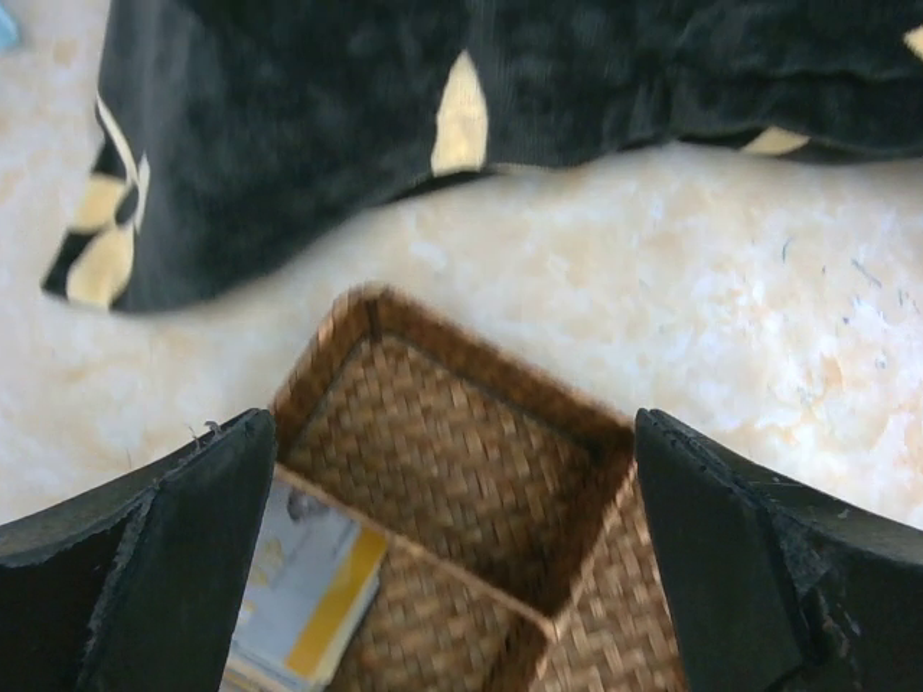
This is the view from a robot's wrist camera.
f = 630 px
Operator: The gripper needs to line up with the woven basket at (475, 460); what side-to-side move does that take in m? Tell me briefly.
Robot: About 0.012 m right.
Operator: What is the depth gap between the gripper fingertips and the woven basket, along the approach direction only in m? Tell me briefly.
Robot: Approximately 0.093 m.
